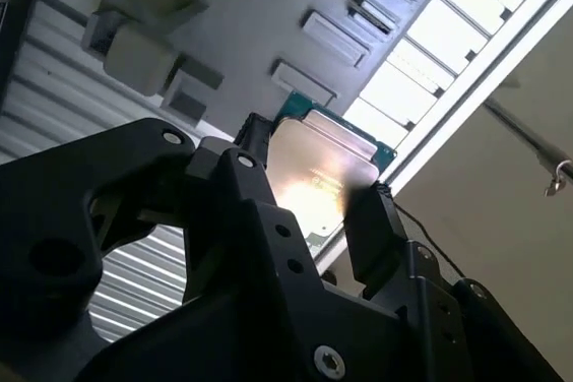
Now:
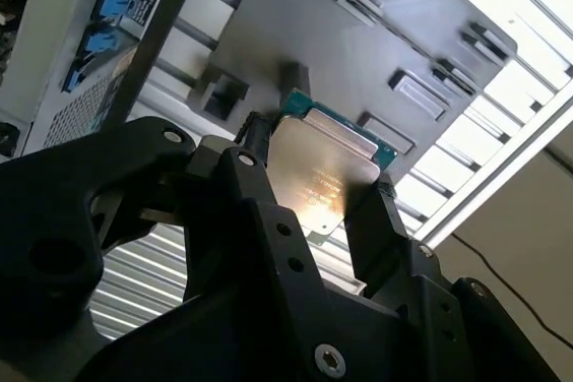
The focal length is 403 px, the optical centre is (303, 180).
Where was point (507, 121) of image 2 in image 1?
[439, 72]
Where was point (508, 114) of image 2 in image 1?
[440, 64]
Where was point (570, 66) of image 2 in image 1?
[504, 9]
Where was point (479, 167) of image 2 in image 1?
[413, 125]
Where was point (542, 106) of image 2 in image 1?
[475, 54]
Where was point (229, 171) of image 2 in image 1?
on the gripper
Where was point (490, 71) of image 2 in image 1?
[411, 11]
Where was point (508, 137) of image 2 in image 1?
[442, 91]
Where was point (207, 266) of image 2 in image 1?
on the gripper
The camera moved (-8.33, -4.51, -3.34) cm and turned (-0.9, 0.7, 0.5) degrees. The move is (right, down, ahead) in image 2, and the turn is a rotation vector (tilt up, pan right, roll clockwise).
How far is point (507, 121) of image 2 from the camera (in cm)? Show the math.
Match in image 1: (439, 72)
Lens distortion: small
Corrected for the turn = (439, 72) rotated by (0.9, -0.7, -0.5) degrees = (433, 64)
Parallax in x = 433 - 507 = -74 px
Pixels from centre = 433 - 303 = 130 px
Depth = (focal length * move right - pixels from centre * move ahead) / parallax = (403 * (-8.33) - 130 * (-3.34)) / (-74) = (-3356.99 - (-434.2)) / (-74) = -2922.79 / (-74) = 39.5 cm
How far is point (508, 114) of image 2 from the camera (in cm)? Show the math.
Match in image 1: (440, 64)
Lens distortion: small
Corrected for the turn = (440, 64) rotated by (0.9, -0.7, -0.5) degrees = (434, 56)
Parallax in x = 434 - 508 = -74 px
Pixels from centre = 434 - 303 = 131 px
Depth = (focal length * move right - pixels from centre * move ahead) / parallax = (403 * (-8.33) - 131 * (-3.34)) / (-74) = (-3356.99 - (-437.54)) / (-74) = -2919.45 / (-74) = 39.5 cm
